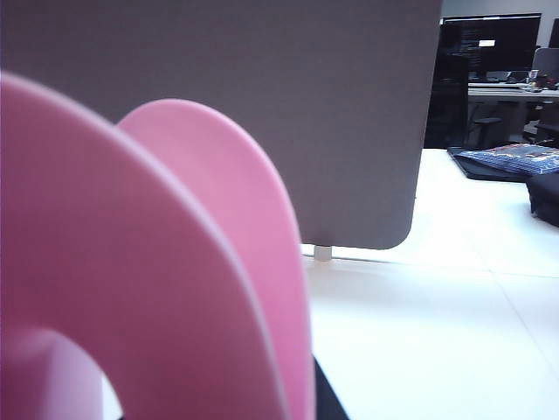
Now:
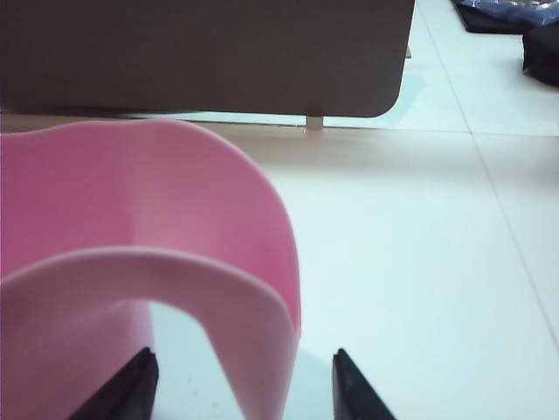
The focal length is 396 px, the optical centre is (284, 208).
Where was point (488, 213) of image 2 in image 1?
[528, 363]
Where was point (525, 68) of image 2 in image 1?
[533, 212]
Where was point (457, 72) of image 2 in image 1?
[464, 212]
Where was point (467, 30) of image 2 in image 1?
[468, 177]
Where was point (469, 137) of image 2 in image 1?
[489, 276]
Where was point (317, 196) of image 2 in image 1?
[326, 331]
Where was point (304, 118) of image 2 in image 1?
[312, 248]
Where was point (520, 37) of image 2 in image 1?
[522, 184]
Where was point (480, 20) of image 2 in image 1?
[480, 169]
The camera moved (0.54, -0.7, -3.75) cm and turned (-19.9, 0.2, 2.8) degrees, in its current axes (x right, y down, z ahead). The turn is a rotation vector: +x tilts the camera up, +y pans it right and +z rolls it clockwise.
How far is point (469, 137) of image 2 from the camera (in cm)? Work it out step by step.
Match in image 1: (489, 276)
Lens distortion: small
With the camera's turn undone = (489, 276) rotated by (19.9, -0.2, -2.8) degrees = (488, 127)
Shift in x = 488 − 469 = 19 px
Pixels from centre = 488 − 284 = 204 px
Depth = (focal length × move right − pixels from centre × move ahead) ÷ shift = (396 × 0.54 − 204 × (-3.75)) ÷ 19 = (213.84 − (-765)) ÷ 19 = 978.84 ÷ 19 = 51.5 cm
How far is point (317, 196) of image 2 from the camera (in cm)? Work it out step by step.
Match in image 1: (326, 331)
Lens distortion: small
With the camera's turn undone = (326, 331) rotated by (19.9, -0.2, -2.8) degrees = (325, 188)
Shift in x = 325 − 317 = 8 px, too small to triangulate
Depth by eye ≈ 42.6 cm
